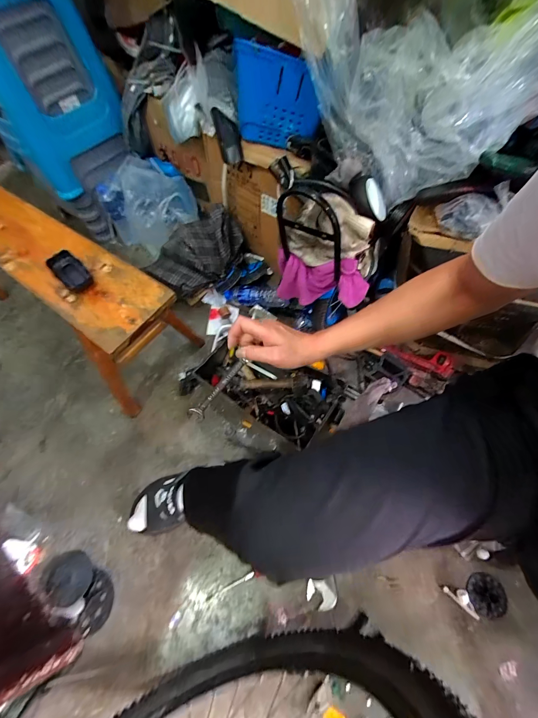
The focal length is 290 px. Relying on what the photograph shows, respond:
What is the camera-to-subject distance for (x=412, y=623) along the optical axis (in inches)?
23.60

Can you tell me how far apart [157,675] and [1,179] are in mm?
2129

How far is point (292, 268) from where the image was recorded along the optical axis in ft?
2.14

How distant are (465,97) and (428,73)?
0.350ft

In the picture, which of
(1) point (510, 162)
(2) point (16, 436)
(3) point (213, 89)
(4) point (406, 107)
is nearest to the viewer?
(1) point (510, 162)

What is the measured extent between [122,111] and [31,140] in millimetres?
293

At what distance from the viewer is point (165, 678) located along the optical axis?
1.924 ft

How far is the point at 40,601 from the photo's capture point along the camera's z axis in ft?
2.12

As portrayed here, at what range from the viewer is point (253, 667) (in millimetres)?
531

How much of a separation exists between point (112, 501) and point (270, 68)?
1044mm

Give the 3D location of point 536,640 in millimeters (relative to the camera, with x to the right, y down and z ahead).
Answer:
(526, 552, 574)

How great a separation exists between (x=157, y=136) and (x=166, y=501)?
1105 millimetres

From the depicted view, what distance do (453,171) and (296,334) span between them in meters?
0.45

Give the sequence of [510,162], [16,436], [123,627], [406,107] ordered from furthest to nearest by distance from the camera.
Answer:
[16,436], [123,627], [406,107], [510,162]

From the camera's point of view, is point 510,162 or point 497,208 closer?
point 510,162

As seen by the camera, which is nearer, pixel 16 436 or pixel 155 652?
pixel 155 652

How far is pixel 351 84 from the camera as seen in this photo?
57.7 cm

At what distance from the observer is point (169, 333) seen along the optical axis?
924 millimetres

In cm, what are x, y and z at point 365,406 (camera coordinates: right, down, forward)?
(26.1, 12.9, 79.3)

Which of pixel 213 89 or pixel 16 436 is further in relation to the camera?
pixel 16 436

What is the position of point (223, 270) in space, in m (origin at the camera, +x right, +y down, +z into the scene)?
(-0.152, -0.294, 0.975)

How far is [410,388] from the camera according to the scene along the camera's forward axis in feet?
2.75

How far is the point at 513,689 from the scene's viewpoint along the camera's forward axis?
0.55 m
